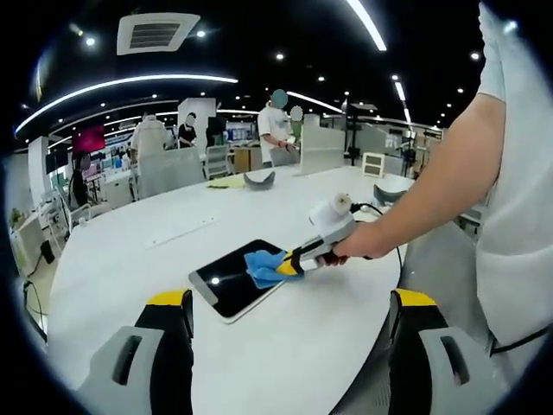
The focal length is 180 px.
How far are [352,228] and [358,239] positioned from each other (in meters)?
0.02

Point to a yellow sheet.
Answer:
(226, 181)

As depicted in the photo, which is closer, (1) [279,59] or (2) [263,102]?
(1) [279,59]

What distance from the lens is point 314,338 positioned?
24.1cm

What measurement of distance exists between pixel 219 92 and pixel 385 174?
546.0 centimetres

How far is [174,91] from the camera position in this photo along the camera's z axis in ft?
12.07

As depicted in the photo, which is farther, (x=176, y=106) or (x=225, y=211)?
(x=176, y=106)

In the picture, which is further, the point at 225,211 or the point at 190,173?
the point at 190,173

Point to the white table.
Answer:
(130, 251)

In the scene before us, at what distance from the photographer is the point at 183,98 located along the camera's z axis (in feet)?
14.04

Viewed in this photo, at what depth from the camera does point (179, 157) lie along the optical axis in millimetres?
1049

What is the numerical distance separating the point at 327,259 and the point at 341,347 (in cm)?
16.5

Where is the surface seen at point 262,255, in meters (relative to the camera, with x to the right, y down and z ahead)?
(-0.055, 0.094, 0.387)

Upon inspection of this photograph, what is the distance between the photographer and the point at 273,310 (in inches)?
11.61

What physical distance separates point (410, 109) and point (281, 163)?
5.38 metres

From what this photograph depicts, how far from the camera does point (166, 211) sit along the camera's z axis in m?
0.69

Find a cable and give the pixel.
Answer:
(374, 207)

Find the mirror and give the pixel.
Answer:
(226,289)

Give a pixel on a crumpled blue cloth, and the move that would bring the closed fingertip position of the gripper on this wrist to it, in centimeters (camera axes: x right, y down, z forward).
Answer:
(262, 266), offset (-5.1, 6.5, 24.9)

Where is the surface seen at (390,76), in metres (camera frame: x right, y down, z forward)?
(2.411, -3.163, 2.887)

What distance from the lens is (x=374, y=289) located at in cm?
33.5

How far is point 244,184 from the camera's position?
1.07 meters
